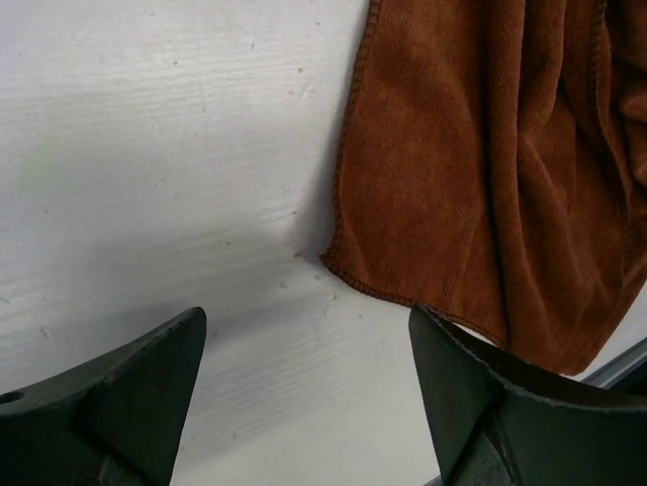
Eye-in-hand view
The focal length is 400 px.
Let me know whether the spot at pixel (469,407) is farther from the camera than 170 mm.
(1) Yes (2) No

2

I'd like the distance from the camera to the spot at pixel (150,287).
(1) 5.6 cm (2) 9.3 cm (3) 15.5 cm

3

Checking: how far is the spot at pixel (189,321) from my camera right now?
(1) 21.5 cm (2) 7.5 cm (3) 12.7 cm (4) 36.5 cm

3

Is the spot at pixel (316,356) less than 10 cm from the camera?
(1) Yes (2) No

2

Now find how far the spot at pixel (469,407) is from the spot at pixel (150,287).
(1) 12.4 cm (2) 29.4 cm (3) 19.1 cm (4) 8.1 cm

1

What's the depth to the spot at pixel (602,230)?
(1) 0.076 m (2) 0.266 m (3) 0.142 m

2

